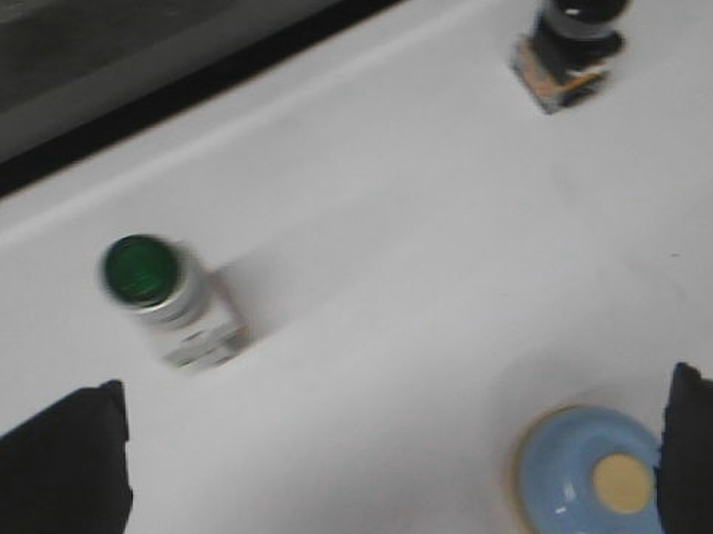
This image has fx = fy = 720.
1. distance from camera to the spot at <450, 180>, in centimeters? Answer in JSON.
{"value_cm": 32.6}
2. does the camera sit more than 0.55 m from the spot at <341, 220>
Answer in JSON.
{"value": false}
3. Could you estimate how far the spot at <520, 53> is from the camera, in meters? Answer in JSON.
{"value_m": 0.331}
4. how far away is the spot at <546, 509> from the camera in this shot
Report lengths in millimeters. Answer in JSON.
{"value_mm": 252}
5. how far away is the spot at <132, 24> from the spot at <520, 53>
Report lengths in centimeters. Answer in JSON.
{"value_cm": 17.0}
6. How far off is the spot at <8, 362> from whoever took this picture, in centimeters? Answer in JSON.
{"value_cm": 29.7}
